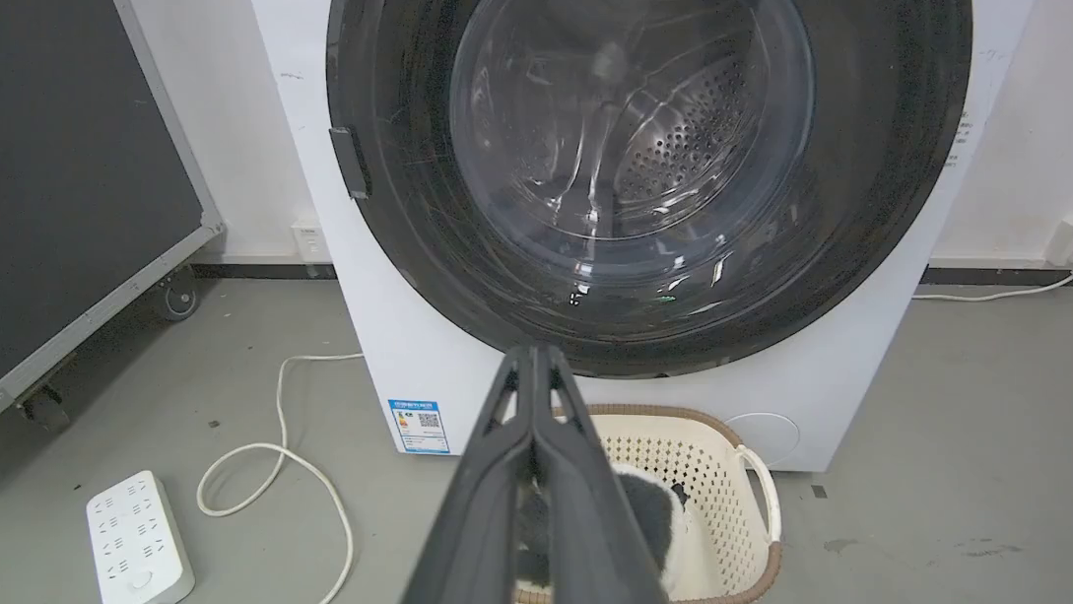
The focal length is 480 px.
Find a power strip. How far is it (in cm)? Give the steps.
Position in the image: (145, 577)
Edge pixels: (96, 568), (180, 539)
Apparent size = √((180 − 96)² + (568 − 539)²) = 89 px
Actual size ≈ 10.7 cm
Distance from the camera = focal length × actual size ÷ apparent size = 480 × 10.7 ÷ 89 = 57.7 cm
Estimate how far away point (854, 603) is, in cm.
53.8
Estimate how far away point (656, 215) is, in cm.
49.4
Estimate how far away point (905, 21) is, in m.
0.314
